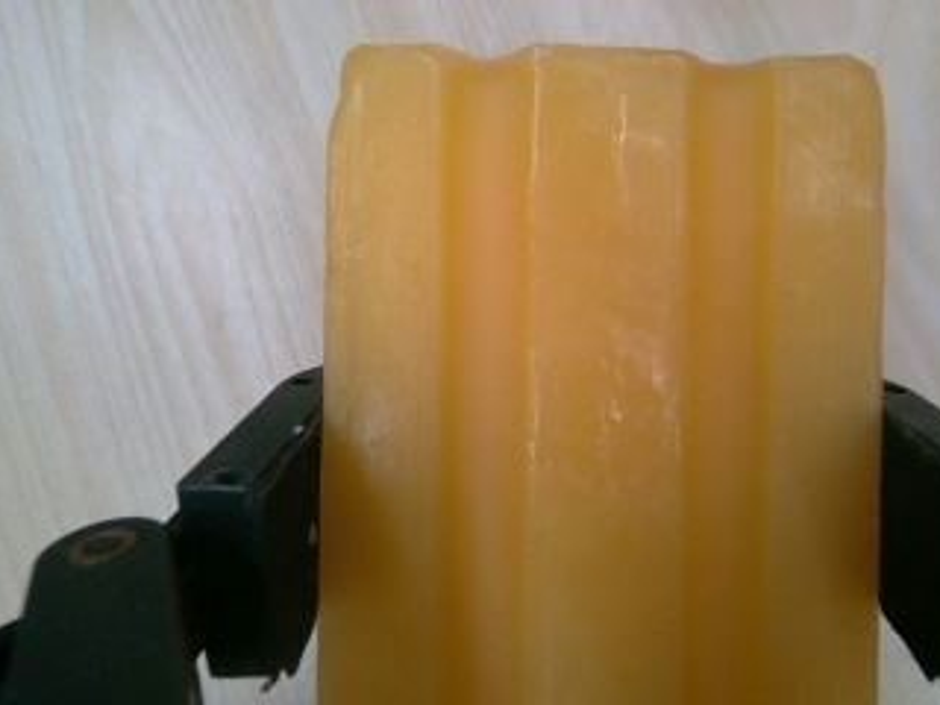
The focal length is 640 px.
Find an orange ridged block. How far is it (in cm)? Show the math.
Location: (597, 530)
Edge pixels: (328, 374), (880, 382)
Apparent size = √((880 − 328)² + (382 − 374)²) = 552 px
Actual size ≈ 6.7 cm
Depth = focal length × actual size / apparent size = 640 × 6.7 / 552 = 7.8 cm
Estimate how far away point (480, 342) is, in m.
0.076
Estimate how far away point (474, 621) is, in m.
0.076
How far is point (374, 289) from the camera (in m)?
0.077
